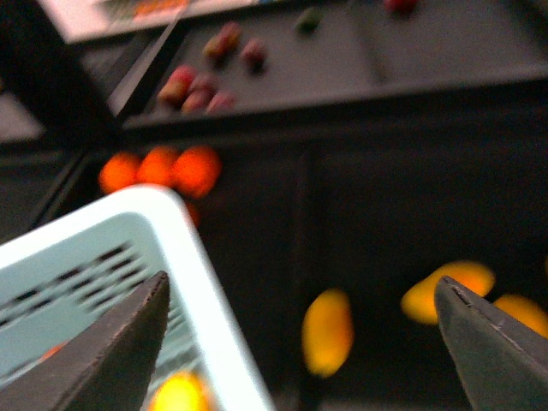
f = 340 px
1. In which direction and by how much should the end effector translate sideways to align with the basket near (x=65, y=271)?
left: 148 millimetres
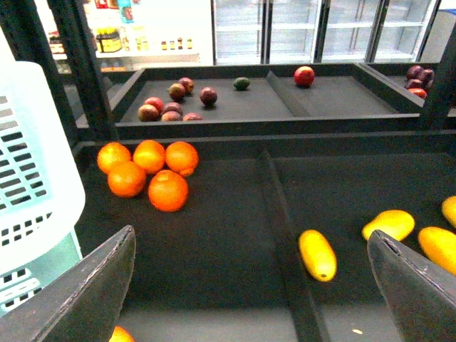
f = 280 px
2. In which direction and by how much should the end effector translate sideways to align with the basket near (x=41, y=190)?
left: 298 millimetres
